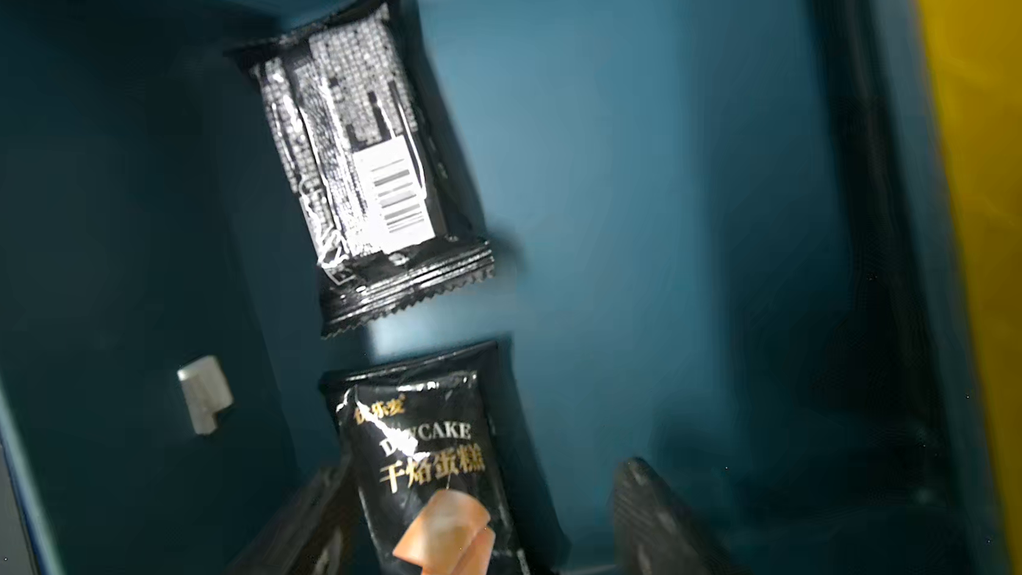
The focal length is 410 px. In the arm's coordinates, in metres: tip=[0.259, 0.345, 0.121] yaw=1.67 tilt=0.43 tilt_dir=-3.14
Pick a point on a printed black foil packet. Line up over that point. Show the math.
Printed black foil packet: at (449, 490)
Where the gripper would land: (483, 430)
Offset right in the picture ~ -0.010 m
Offset up in the picture ~ -0.016 m
Picture right, in the arm's axes = (cos(yaw), sin(yaw)) = (cos(1.67), sin(1.67)) = (-0.099, 0.995)
Picture up, in the arm's axes = (-sin(yaw), cos(yaw)) = (-0.995, -0.099)
Move = offset right * picture right + offset up * picture up = -0.010 * (-0.099, 0.995) + (-0.016) * (-0.995, -0.099) = (0.017, -0.008) m
Goal = tip + move = (0.259, 0.345) + (0.017, -0.008) = (0.276, 0.337) m
Distance to move = sqrt(0.017**2 + (-0.008)**2) = 0.019 m
Already lined up (within 0.02 m)? 0.019 < 0.02, so yes
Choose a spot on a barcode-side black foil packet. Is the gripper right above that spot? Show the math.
Barcode-side black foil packet: at (367, 160)
Where the gripper would land: (483, 430)
Offset right in the picture ~ -0.033 m
Offset up in the picture ~ 0.072 m
Picture right, in the arm's axes = (cos(yaw), sin(yaw)) = (cos(1.67), sin(1.67)) = (-0.099, 0.995)
Picture up, in the arm's axes = (-sin(yaw), cos(yaw)) = (-0.995, -0.099)
Move = offset right * picture right + offset up * picture up = -0.033 * (-0.099, 0.995) + 0.072 * (-0.995, -0.099) = (-0.068, -0.040) m
Goal = tip + move = (0.259, 0.345) + (-0.068, -0.040) = (0.191, 0.305) m
Distance to move = sqrt((-0.068)**2 + (-0.040)**2) = 0.079 m
Lined up (within 0.02 m)? 0.079 >= 0.02, so no
